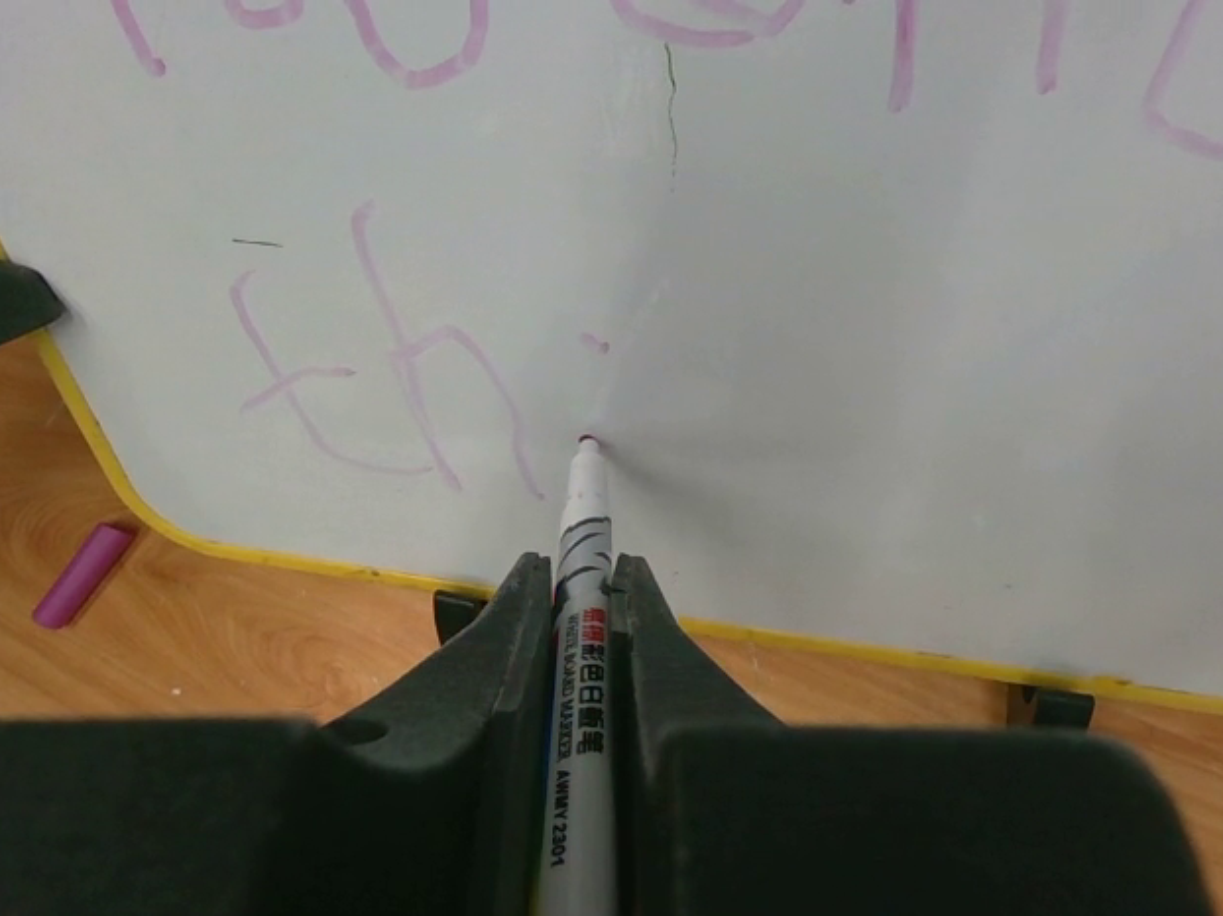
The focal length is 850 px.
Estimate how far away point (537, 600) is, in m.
0.119
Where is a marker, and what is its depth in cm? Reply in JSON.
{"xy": [577, 909], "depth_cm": 7.6}
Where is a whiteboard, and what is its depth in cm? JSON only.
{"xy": [976, 280], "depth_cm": 14.8}
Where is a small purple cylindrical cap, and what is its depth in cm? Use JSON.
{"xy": [107, 541], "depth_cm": 29.2}
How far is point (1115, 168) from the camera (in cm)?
13.1
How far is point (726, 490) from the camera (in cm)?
19.5
